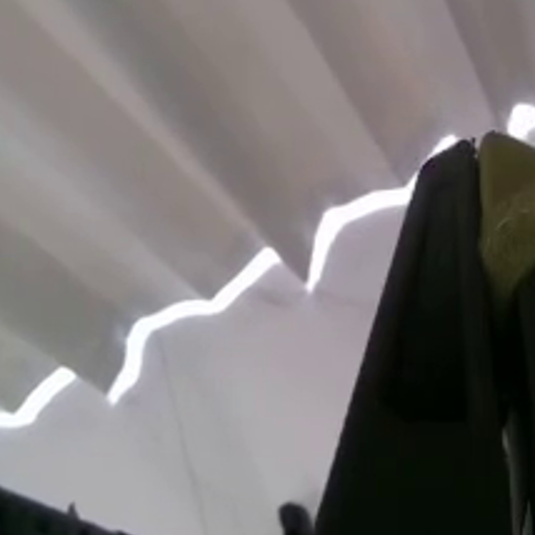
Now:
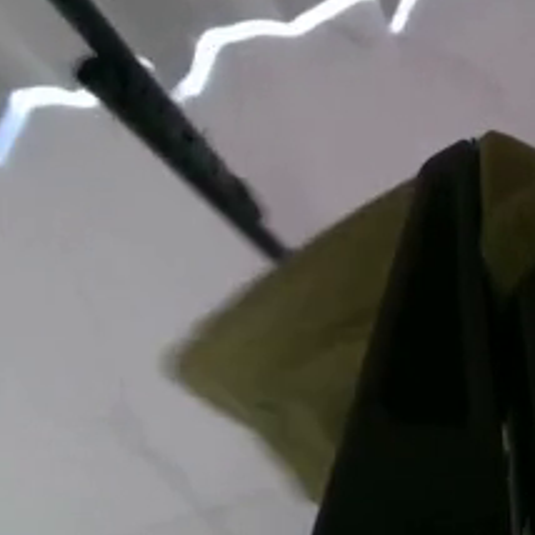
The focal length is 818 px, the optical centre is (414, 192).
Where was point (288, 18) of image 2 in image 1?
[209, 296]
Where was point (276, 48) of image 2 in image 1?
[201, 327]
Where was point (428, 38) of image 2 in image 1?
[342, 287]
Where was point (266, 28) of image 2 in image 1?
[189, 309]
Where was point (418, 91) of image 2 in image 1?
[341, 344]
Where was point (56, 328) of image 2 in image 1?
out of view
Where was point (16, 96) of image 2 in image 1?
out of view
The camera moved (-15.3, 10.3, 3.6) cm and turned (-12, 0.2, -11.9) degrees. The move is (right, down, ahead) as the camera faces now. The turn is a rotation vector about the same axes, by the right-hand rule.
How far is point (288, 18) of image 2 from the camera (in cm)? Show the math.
Match in image 1: (209, 296)
Lens distortion: small
Corrected for the turn = (209, 296) rotated by (12, -0.2, 11.9) degrees = (207, 80)
Parallax in x = 207 − 288 = -81 px
Pixels from centre = 207 − 414 = -207 px
Depth = (focal length × move right − pixels from centre × move ahead) ÷ parallax = (818 × (-15.3) − (-207) × 3.6) ÷ (-81) = (-12515.4 − (-745.2)) ÷ (-81) = -11770.2 ÷ (-81) = 145.3 cm
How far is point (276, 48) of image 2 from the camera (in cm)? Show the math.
Match in image 1: (201, 327)
Lens distortion: small
Corrected for the turn = (201, 327) rotated by (12, -0.2, 11.9) degrees = (194, 109)
Parallax in x = 194 − 276 = -82 px
Pixels from centre = 194 − 414 = -220 px
Depth = (focal length × move right − pixels from centre × move ahead) ÷ parallax = (818 × (-15.3) − (-220) × 3.6) ÷ (-82) = (-12515.4 − (-792)) ÷ (-82) = -11723.4 ÷ (-82) = 143.0 cm
